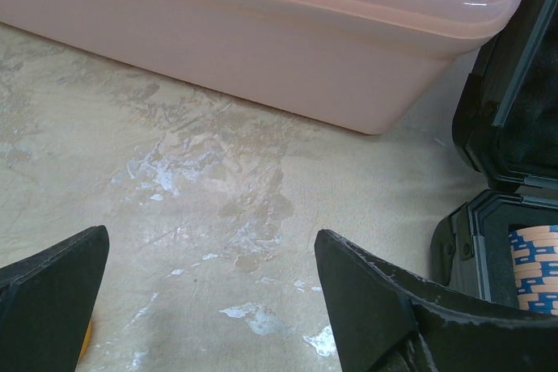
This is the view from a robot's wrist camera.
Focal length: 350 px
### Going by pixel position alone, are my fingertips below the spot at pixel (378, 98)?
Yes.

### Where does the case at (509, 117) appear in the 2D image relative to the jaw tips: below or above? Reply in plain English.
The case at (509, 117) appears above the jaw tips in the 2D image.

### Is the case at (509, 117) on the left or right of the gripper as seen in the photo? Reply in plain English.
To line up with the case at (509, 117), the gripper must shift right.

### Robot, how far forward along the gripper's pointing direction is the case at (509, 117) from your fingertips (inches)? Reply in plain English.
Along where the gripper points, the separation between its tips and the case at (509, 117) is 2.5 in.

